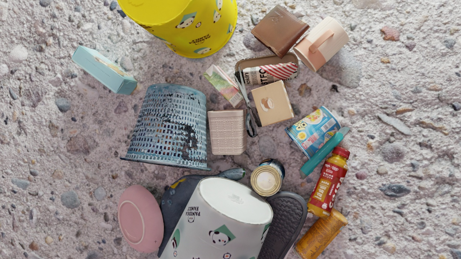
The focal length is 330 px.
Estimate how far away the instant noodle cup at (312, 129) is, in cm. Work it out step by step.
Edges: (295, 144), (331, 112)
Physical span ≈ 11.7 cm
Span in the image = sqrt((331 - 295)^2 + (144 - 112)^2) = 48 px
Distance = focal length * physical span / span in the image = 330 * 11.7 / 48 = 80.4 cm
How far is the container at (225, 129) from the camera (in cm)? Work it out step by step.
Edges: (227, 110), (227, 155)
Physical span ≈ 11.6 cm
Span in the image = 155 - 110 = 45 px
Distance = focal length * physical span / span in the image = 330 * 11.6 / 45 = 85.1 cm
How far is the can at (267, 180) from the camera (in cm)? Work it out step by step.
Edges: (267, 158), (267, 196)
Physical span ≈ 9.5 cm
Span in the image = 196 - 158 = 38 px
Distance = focal length * physical span / span in the image = 330 * 9.5 / 38 = 82.5 cm
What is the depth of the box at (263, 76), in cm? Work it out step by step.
Edges: (234, 74), (298, 65)
Physical span ≈ 16.5 cm
Span in the image = sqrt((298 - 234)^2 + (74 - 65)^2) = 65 px
Distance = focal length * physical span / span in the image = 330 * 16.5 / 65 = 83.8 cm
